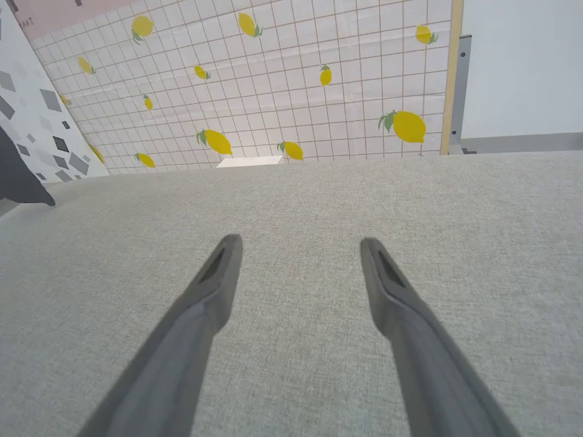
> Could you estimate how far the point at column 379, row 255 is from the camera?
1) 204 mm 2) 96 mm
2
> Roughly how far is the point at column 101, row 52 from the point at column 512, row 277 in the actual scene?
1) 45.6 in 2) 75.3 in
1
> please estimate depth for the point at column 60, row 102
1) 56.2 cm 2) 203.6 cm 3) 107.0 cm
3
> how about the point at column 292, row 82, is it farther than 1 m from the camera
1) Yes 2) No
2
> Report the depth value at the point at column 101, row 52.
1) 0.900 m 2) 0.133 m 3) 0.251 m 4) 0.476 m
1
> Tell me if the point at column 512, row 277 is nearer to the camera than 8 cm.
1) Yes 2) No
2
